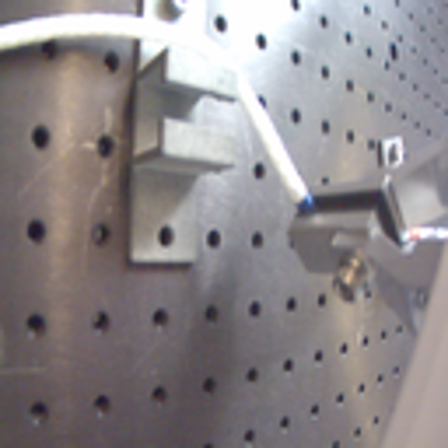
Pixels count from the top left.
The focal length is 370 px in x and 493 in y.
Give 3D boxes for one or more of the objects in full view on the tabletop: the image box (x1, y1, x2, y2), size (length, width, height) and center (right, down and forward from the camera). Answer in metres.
gray metal bracket: [130, 46, 238, 262], [0.055, 0.029, 0.028], [-0.016, -0.016, 0.132] m

